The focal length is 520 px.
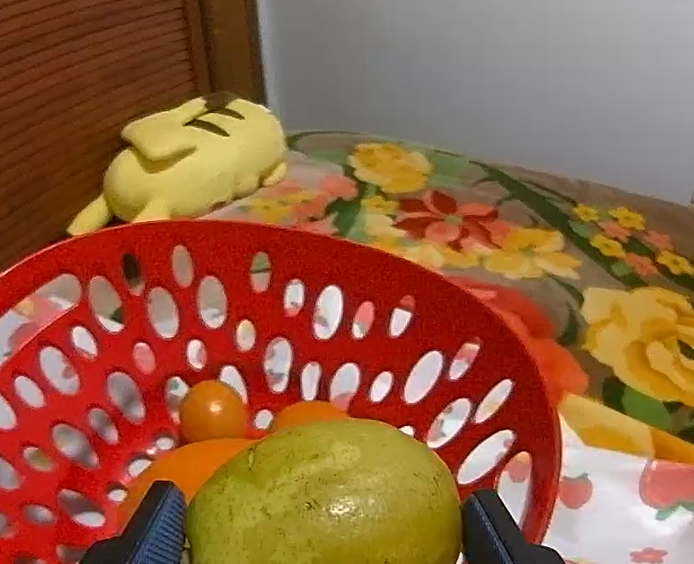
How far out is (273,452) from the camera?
0.358ft

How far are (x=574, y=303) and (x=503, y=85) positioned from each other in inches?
48.94

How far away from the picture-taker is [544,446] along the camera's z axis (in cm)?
13.6

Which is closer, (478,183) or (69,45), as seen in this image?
(69,45)

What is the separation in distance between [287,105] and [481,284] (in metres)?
1.662

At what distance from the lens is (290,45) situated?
202.9cm

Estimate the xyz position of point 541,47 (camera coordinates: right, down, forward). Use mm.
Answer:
(677, -836, 1610)

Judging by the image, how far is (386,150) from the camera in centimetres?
124.1

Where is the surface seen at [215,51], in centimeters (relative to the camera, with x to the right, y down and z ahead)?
(-29.5, -54.4, 110.3)

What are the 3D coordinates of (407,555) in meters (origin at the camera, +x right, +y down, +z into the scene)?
(0.013, 0.055, 0.095)

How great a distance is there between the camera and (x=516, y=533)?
0.089 metres

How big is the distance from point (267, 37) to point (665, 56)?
1.559 metres

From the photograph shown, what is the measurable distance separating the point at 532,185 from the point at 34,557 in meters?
1.141

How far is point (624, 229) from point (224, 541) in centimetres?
108.1

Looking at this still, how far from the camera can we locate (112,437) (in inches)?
9.58

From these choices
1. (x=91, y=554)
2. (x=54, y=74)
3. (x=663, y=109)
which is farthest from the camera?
(x=663, y=109)

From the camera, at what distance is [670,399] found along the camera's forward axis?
2.000ft

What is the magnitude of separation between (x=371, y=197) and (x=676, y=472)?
818 mm

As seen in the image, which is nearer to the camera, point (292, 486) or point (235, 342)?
point (292, 486)

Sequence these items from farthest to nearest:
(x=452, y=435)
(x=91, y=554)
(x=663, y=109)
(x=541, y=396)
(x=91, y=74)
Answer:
(x=663, y=109), (x=91, y=74), (x=452, y=435), (x=541, y=396), (x=91, y=554)

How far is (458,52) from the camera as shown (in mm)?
1766

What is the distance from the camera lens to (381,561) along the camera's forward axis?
0.093 metres

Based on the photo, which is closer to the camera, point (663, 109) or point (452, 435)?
point (452, 435)
